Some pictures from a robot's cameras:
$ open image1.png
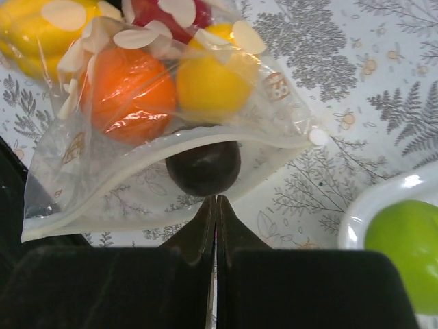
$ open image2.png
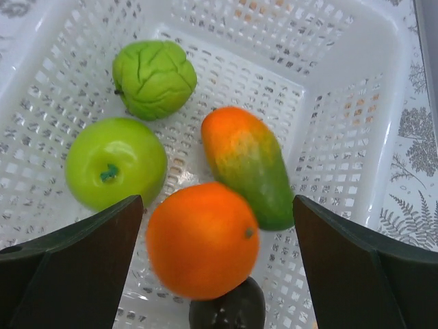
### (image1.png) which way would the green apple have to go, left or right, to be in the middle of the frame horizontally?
left

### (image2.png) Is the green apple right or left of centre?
left

